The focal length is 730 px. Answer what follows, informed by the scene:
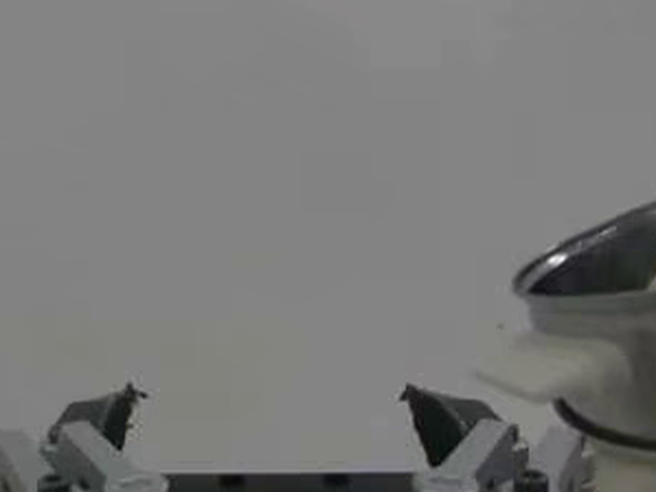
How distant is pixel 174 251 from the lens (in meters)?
0.556

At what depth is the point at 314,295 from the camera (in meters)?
0.598

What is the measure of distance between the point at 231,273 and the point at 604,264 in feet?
0.872

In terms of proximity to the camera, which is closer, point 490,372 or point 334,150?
point 490,372

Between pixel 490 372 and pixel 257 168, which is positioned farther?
pixel 257 168

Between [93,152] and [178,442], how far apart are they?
237 millimetres

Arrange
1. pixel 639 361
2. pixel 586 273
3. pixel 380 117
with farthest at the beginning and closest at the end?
pixel 380 117
pixel 586 273
pixel 639 361

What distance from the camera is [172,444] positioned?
22.21 inches

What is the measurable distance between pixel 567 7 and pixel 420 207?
0.973 ft

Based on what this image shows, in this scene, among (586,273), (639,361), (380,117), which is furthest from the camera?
(380,117)

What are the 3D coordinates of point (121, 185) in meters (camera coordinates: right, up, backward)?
(-0.158, 0.046, -0.539)

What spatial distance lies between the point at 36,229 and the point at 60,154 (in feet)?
0.193

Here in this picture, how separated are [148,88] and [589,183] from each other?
0.459 meters

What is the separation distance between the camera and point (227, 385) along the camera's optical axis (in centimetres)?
57.6

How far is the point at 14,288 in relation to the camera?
516 mm

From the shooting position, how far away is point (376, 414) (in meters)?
0.624

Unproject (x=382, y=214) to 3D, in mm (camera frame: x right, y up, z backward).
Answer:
(44, 27, -617)

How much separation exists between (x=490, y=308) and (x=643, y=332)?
340 mm

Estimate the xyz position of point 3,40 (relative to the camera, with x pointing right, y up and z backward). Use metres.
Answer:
(-0.239, 0.151, -0.505)

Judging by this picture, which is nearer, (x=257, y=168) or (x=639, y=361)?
(x=639, y=361)

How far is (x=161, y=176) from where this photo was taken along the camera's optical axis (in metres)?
0.549

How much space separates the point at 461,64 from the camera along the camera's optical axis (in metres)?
0.642

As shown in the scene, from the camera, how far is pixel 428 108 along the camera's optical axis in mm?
627
